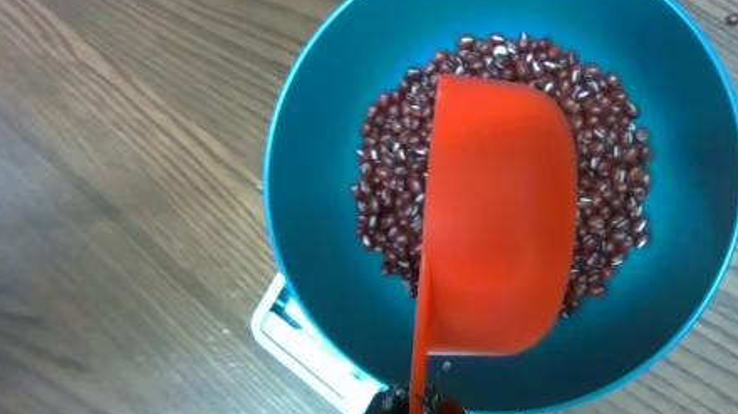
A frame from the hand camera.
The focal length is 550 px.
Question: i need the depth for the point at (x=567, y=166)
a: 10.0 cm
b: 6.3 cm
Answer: a

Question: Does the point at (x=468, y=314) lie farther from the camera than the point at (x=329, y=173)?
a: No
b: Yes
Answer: a

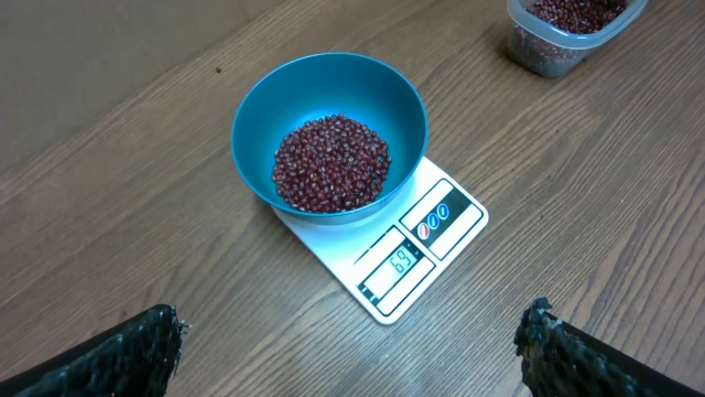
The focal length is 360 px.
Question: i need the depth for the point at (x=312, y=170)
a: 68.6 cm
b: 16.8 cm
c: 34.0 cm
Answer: c

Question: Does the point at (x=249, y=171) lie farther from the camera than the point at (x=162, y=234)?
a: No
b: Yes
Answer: a

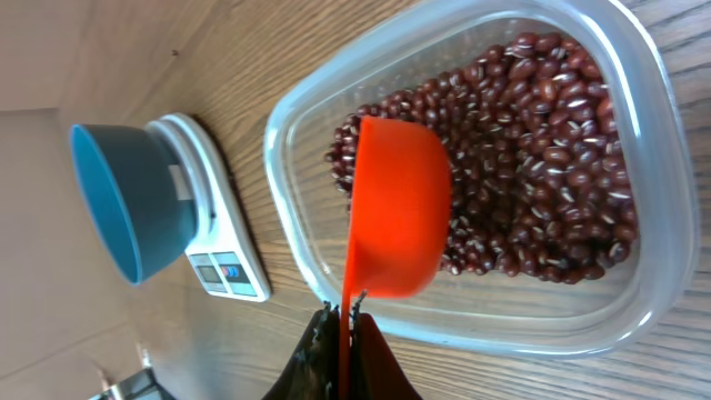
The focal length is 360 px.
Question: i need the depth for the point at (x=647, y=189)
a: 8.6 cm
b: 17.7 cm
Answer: a

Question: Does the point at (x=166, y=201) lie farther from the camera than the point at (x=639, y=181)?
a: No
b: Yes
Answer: b

